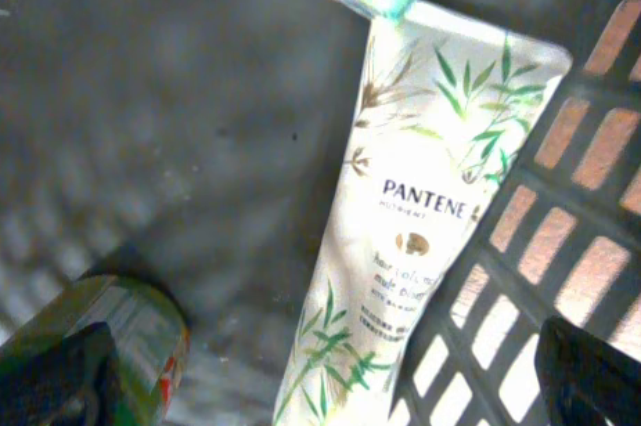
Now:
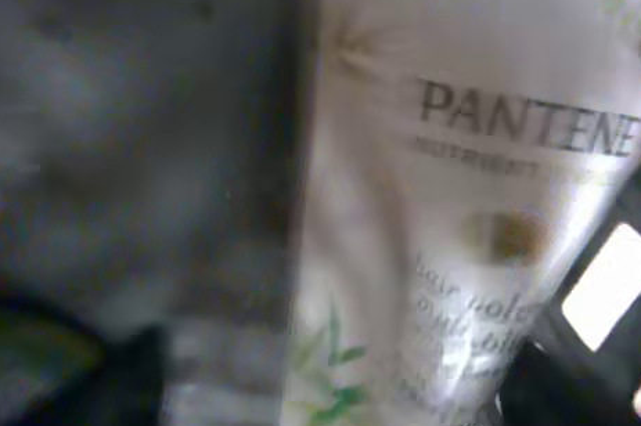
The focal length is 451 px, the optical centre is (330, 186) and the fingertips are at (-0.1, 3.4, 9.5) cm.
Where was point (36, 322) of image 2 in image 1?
[154, 290]
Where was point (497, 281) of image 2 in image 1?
[408, 262]
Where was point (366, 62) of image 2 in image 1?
[364, 169]
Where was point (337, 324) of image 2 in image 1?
[332, 301]
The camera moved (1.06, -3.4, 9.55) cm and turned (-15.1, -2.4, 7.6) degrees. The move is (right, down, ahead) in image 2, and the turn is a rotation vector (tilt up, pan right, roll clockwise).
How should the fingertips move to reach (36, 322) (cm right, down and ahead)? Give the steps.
Same point in image 1: (154, 290)
Lens distortion: small
Corrected for the turn = (154, 290) rotated by (15.1, 2.4, -7.6) degrees = (187, 189)
Parallax in x = 187 - 36 = 151 px
Pixels from centre = 187 - 330 = -143 px
Depth = (focal length * move right - pixels from centre * move ahead) / parallax = (451 * 1.06 - (-143) * 9.55) / 151 = (478.06 - (-1365.65)) / 151 = 1843.71 / 151 = 12.2 cm
Right of the camera = (x - centre x) * depth / focal length = (36 - 330) * 12.2 / 451 = -8.0 cm
Down from the camera = (y - centre y) * depth / focal length = (322 - 186) * 12.2 / 451 = 3.7 cm
From the fingertips = (right, down, depth) - fingertips = (-8.0, 3.7, 12.2) - (-0.1, 3.4, 9.5) = (-7.9, 0.3, 2.7) cm
Would the fingertips close on that exact spot? no
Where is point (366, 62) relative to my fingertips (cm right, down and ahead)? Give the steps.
Same point in image 1: (364, 169)
Lens distortion: small, but the shift is too small to rely on once the turn is undone
Estimated depth ≈ 8.0 cm
Right of the camera = (x - centre x) * depth / focal length = (366 - 330) * 8.0 / 451 = 0.6 cm
Down from the camera = (y - centre y) * depth / focal length = (62 - 186) * 8.0 / 451 = -2.2 cm
From the fingertips = (right, down, depth) - fingertips = (0.6, -2.2, 8.0) - (-0.1, 3.4, 9.5) = (0.7, -5.6, -1.5) cm
Would the fingertips close on that exact spot? no
